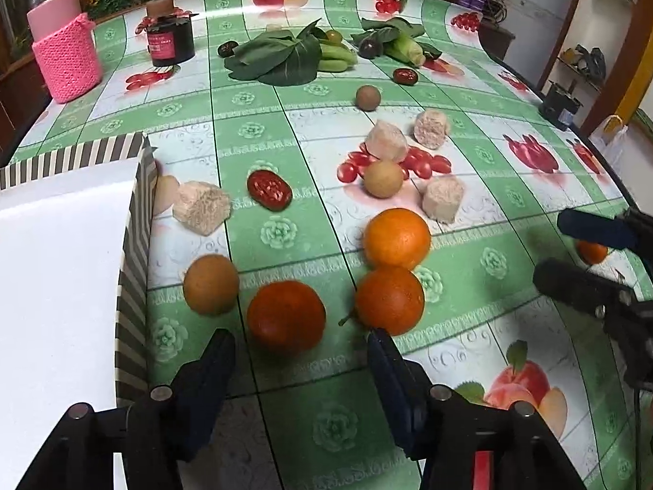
Q: If the two objects switched spots, which would shift right in the camera's view, the red date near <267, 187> or the big orange near <397, 237>?
A: The red date
Q: In which direction, left or right, would the pale round fruit near <211, 283> travel across the frame if it were taken away from the middle?
A: Left
Q: Starting at the big orange near <397, 237> and applying the offset to the pale round fruit near <211, 283> twice, on which side of the pale round fruit near <211, 283> do you land, left or right?
A: Left
Q: If a tool must reach the red date from the side not facing the tan round fruit near <367, 97>, is that right or left, from the camera's view?
A: Left
Q: With fake shallow focus locked on the nearest part of the scene, which of the tan round fruit near <367, 97> or the big orange near <397, 237> would look softer?
A: The tan round fruit
